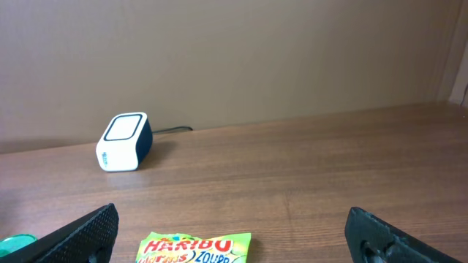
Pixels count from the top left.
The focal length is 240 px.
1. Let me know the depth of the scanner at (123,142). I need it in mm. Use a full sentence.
The depth of the scanner at (123,142) is 482 millimetres.
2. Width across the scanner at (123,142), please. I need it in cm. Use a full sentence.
To grasp the scanner at (123,142), the gripper must open about 11.0 centimetres.
